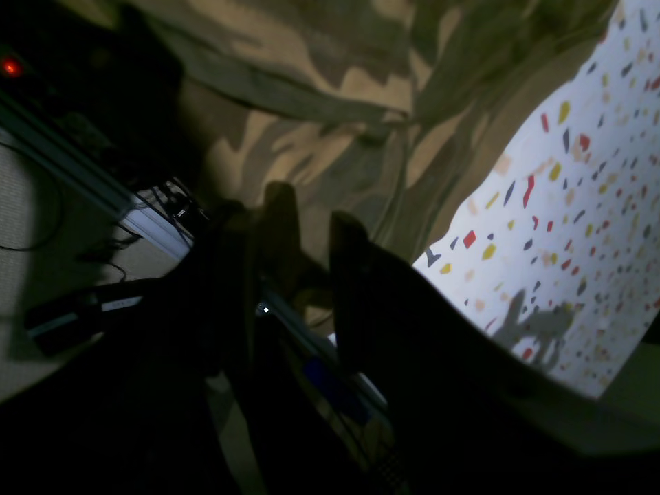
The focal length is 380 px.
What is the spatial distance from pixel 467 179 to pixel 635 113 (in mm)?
218

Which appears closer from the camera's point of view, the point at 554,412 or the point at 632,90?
the point at 554,412

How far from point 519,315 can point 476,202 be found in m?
0.128

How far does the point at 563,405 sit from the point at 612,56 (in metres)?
0.293

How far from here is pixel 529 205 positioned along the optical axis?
0.268 metres

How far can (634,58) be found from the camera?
0.278 meters

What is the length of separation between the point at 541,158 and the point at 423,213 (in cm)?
12.7

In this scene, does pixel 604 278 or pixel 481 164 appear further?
pixel 604 278

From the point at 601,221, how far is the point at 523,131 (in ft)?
0.559

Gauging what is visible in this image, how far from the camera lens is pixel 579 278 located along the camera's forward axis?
14.21 inches

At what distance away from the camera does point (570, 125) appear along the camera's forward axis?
26.3 centimetres

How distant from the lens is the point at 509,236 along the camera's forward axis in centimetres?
26.5

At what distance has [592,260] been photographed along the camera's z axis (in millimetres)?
367

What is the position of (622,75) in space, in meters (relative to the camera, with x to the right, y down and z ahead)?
(0.198, -0.117, 0.277)

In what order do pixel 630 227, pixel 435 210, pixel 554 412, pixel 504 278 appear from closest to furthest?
pixel 554 412, pixel 435 210, pixel 504 278, pixel 630 227

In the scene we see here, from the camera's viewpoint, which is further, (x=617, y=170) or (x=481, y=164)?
(x=617, y=170)

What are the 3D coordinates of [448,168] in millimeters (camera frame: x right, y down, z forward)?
(54, -36, 180)

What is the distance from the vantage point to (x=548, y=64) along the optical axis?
201 millimetres

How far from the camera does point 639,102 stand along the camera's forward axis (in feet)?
1.013

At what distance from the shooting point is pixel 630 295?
456 millimetres

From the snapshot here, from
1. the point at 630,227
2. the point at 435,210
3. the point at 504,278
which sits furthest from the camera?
the point at 630,227

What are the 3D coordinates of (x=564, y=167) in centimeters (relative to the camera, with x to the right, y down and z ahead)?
(16.0, -5.5, 27.8)

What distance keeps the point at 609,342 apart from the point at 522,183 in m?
0.313
